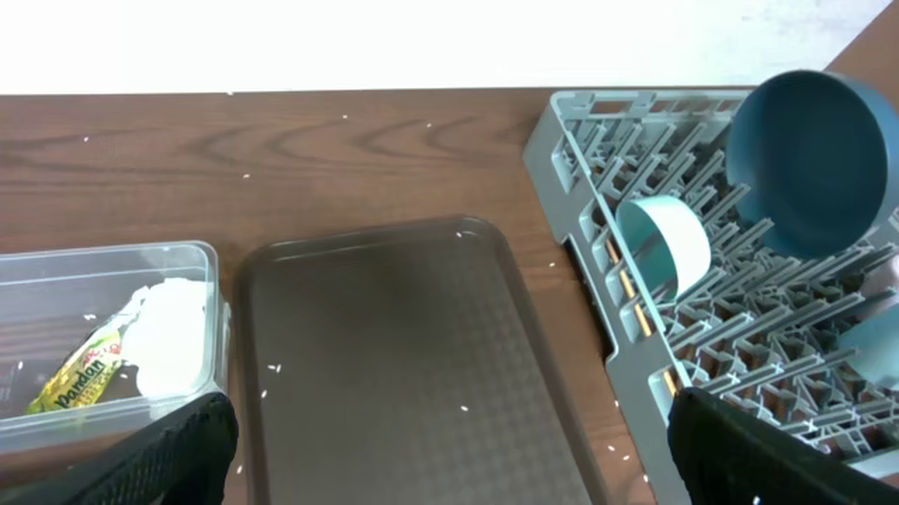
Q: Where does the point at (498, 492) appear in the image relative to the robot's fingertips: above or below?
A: Below
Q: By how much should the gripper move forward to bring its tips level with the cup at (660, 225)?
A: About 33.7 centimeters
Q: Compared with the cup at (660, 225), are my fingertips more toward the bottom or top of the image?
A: Bottom
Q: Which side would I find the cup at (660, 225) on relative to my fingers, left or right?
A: Right
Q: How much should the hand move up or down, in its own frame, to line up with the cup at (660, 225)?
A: 9.7 centimeters down
